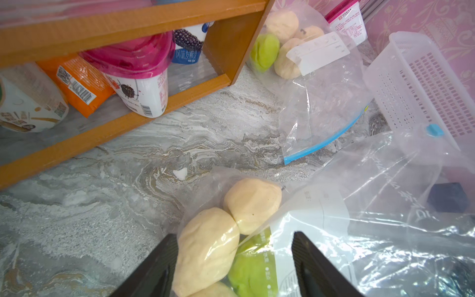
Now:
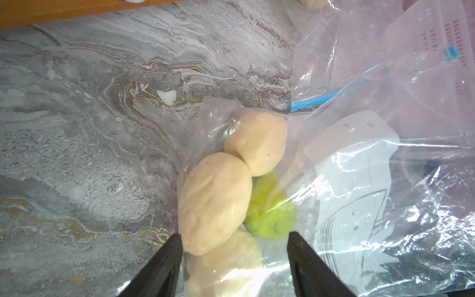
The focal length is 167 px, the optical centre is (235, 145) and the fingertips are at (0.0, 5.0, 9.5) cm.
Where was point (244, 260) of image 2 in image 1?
out of view
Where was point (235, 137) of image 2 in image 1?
[228, 196]
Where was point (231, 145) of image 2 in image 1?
[226, 203]
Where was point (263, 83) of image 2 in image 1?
[257, 145]
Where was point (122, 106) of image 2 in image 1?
[148, 187]
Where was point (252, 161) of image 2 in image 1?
[239, 218]
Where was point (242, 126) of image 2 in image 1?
[234, 187]
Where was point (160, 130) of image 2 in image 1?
[176, 201]
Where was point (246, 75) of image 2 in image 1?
[241, 143]
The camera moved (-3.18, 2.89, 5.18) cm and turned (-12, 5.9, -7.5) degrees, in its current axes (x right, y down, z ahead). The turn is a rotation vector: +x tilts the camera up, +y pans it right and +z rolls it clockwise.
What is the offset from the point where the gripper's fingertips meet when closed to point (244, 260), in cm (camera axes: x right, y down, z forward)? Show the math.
In image 1: out of view, so can't triangulate
Depth ~ 14.6 cm
Right of the camera ~ 0.8 cm
Down from the camera ~ 9.4 cm
Offset = (right, down, depth) - fingertips = (0.8, 9.4, 14.6) - (0.0, 5.0, 9.5) = (0.8, 4.4, 5.1) cm
Would closing now pinch that exact spot? no
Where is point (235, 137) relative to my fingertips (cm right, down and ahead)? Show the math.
In image 1: (228, 196)
Lens distortion: small, but non-square pixels can throw off triangulation
Depth ~ 18.1 cm
Right of the camera = (x - centre x) * depth / focal length = (235 - 235) * 18.1 / 167 = 0.0 cm
Down from the camera = (y - centre y) * depth / focal length = (137 - 145) * 18.1 / 167 = -0.9 cm
Offset = (right, down, depth) - fingertips = (0.0, -0.9, 18.1) - (0.0, 5.0, 9.5) = (0.0, -5.9, 8.6) cm
Would closing now pinch that exact spot? no
